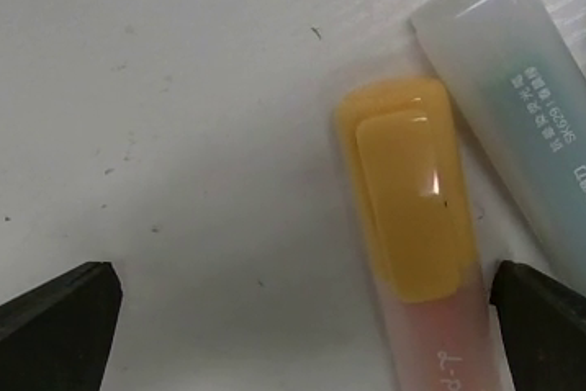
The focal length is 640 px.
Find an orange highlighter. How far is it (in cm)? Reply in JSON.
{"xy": [396, 131], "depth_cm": 12.8}
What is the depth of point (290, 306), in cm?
15.6
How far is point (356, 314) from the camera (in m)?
0.156
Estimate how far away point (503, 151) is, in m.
0.131
